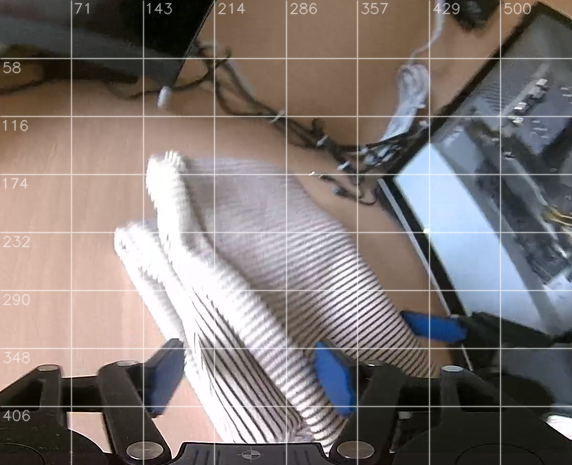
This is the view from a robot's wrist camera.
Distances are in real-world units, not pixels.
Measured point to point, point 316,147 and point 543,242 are 33 cm apart.
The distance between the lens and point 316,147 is 49 cm.
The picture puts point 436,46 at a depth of 44 cm.
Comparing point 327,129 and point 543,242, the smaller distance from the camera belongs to point 543,242.
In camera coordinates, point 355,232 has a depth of 41 cm.
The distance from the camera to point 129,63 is 19 cm.
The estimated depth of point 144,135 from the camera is 30 cm.
